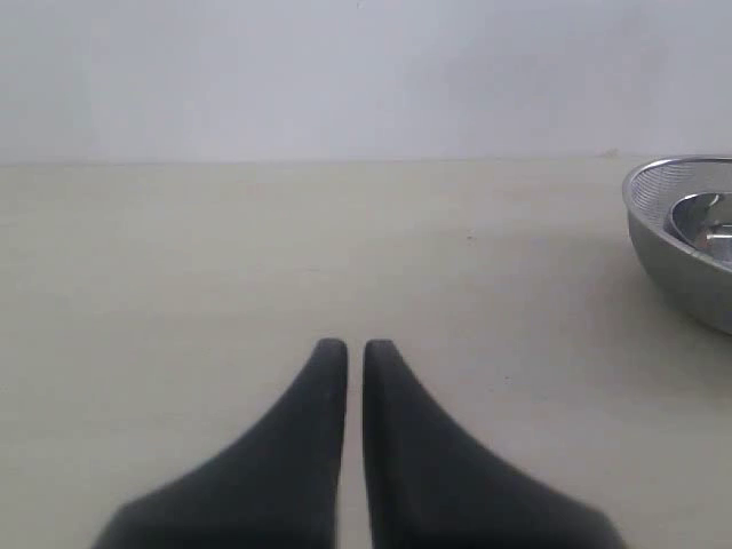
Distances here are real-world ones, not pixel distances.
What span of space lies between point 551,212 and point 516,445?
31.7 centimetres

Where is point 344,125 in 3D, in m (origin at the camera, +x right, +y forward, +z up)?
(-0.022, 0.660, 0.145)

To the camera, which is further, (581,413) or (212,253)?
(212,253)

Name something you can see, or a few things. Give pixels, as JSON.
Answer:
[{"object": "mesh steel bowl", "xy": [685, 249]}]

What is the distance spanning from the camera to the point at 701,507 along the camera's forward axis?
0.970ft

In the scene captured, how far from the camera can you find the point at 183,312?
0.432m

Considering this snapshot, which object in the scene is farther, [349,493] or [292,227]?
[292,227]

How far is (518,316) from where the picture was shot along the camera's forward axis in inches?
17.03

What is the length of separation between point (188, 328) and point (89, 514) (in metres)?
0.146

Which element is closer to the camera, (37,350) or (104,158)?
(37,350)

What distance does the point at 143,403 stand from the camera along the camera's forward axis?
13.94 inches

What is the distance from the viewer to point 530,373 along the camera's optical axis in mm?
379

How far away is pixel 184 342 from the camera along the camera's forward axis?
0.402 metres

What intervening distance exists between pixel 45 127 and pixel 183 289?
1.033ft

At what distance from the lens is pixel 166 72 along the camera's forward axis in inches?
23.89

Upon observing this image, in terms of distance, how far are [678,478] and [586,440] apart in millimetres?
49

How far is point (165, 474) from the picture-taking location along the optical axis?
0.311m

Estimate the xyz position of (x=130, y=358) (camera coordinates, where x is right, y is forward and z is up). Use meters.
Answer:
(-0.159, 0.388, -0.075)
